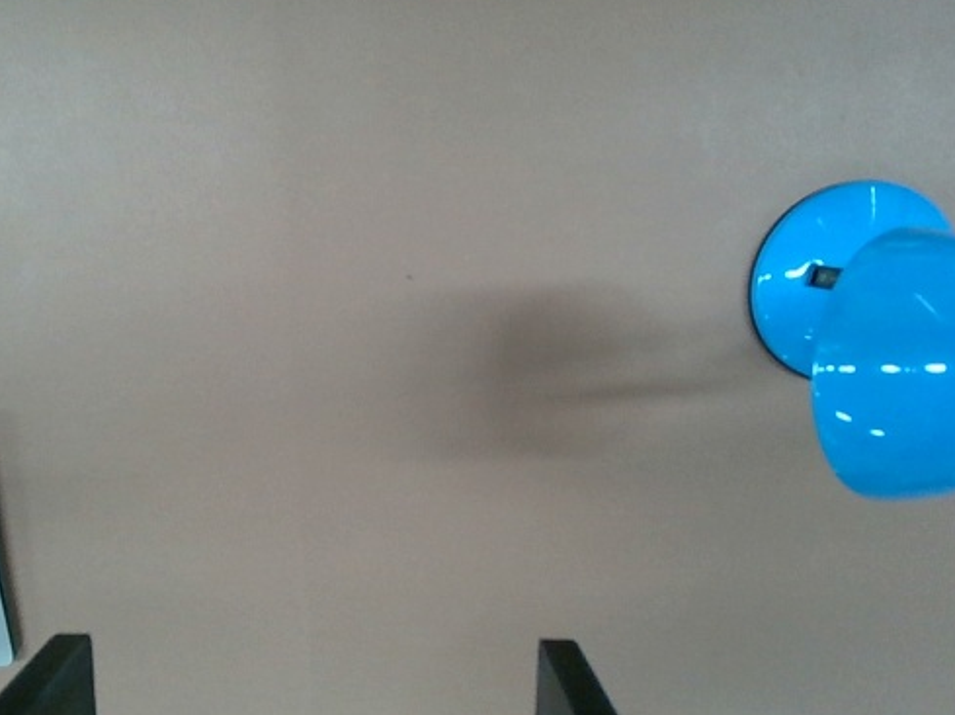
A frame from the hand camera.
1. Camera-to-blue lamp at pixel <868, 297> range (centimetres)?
Somewhere near 30.8 centimetres.
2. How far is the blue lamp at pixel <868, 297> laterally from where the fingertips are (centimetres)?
Roughly 21.6 centimetres to the right.
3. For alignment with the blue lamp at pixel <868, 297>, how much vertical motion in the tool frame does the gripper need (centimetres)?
I'd say 7.6 centimetres up.
